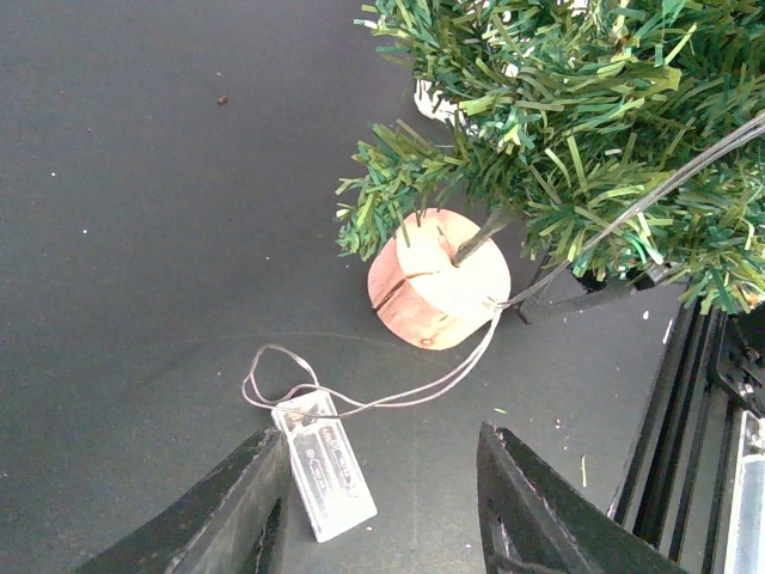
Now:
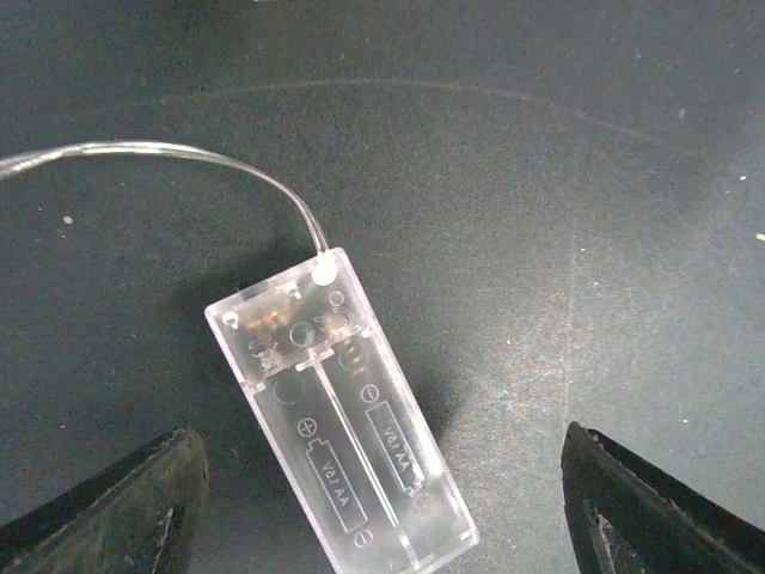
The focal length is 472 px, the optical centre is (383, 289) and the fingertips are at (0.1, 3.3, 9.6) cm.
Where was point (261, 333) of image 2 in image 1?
[295, 416]
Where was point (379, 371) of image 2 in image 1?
[339, 435]
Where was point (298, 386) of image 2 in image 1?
[308, 437]
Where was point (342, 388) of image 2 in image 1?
[324, 440]
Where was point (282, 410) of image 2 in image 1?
[302, 446]
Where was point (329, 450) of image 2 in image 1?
[318, 464]
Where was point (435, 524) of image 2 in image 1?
[359, 501]
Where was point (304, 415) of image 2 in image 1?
[310, 448]
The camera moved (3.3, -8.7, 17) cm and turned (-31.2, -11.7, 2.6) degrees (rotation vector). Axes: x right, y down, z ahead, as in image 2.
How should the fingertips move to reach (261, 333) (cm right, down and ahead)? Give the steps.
Same point in image 1: (295, 416)
Lens distortion: small
Corrected for the turn = (295, 416) rotated by (31.2, 11.7, -2.6) degrees = (394, 153)
Shift in y = 153 - 333 = -180 px
Pixels from centre = 153 - 289 = -136 px
Depth = (focal length * move down - pixels from centre * move ahead) / shift = (472 * (-8.7) - (-136) * 17) / (-180) = (-4106.4 - (-2312)) / (-180) = -1794.4 / (-180) = 10.0 cm
Right of the camera = (x - centre x) * depth / focal length = (261 - 383) * 10.0 / 472 = -2.6 cm
Down from the camera = (y - centre y) * depth / focal length = (333 - 289) * 10.0 / 472 = 0.9 cm
Offset = (right, down, depth) - fingertips = (-2.6, 0.9, 10.0) - (0.1, 3.3, 9.6) = (-2.7, -2.4, 0.4) cm
If I closed now, would that point be between the fingertips? no
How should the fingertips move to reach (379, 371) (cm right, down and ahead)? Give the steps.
Same point in image 1: (339, 435)
Lens distortion: small
Corrected for the turn = (339, 435) rotated by (31.2, 11.7, -2.6) degrees = (439, 170)
Shift in y = 170 - 371 = -201 px
Pixels from centre = 170 - 289 = -119 px
Depth = (focal length * move down - pixels from centre * move ahead) / shift = (472 * (-8.7) - (-119) * 17) / (-201) = (-4106.4 - (-2023)) / (-201) = -2083.4 / (-201) = 10.4 cm
Right of the camera = (x - centre x) * depth / focal length = (379 - 383) * 10.4 / 472 = -0.1 cm
Down from the camera = (y - centre y) * depth / focal length = (371 - 289) * 10.4 / 472 = 1.8 cm
Offset = (right, down, depth) - fingertips = (-0.1, 1.8, 10.4) - (0.1, 3.3, 9.6) = (-0.2, -1.5, 0.8) cm
If I closed now, would that point be between the fingertips? maybe
